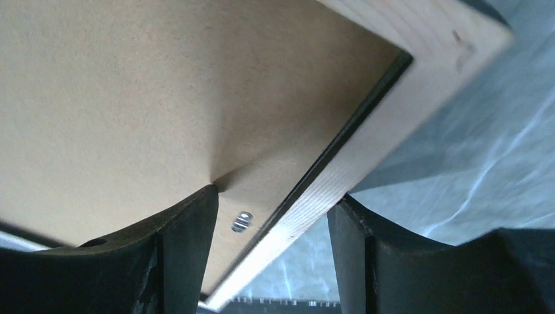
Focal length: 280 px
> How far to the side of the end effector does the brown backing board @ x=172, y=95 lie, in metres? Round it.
0.04 metres left.
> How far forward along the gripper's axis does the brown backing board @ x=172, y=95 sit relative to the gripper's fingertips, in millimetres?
14 millimetres.
